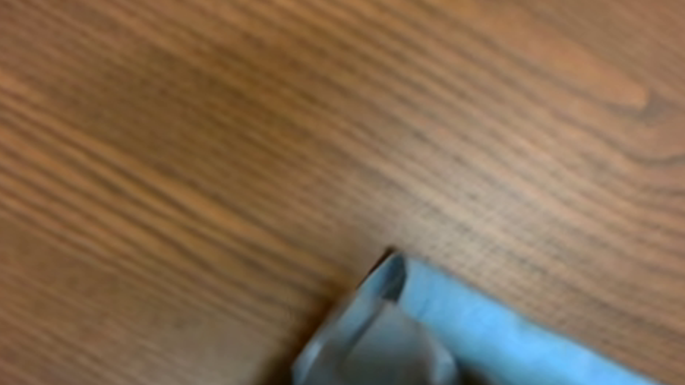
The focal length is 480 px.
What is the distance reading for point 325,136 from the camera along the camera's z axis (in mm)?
180

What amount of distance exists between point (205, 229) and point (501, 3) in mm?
140

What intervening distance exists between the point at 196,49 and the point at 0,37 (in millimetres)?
68

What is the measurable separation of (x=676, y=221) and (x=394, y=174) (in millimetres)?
116

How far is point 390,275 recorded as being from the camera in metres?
0.18

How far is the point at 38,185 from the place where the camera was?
179 millimetres

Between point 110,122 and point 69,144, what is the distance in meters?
0.02

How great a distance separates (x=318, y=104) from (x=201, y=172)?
0.163 ft

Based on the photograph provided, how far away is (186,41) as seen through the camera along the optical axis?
0.588ft

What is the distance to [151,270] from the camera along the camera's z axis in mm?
180

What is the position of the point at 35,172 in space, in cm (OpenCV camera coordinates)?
(-11.0, -0.7, 17.9)

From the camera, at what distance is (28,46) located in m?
0.18

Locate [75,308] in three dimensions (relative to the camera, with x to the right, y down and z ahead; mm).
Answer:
(-97, 43, 180)

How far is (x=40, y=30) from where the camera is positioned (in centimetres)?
17.9

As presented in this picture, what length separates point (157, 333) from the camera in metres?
0.18

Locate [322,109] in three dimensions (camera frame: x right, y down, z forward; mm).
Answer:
(-7, -31, 180)

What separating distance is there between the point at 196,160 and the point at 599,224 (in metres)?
0.16

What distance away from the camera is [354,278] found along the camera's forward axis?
0.590 feet
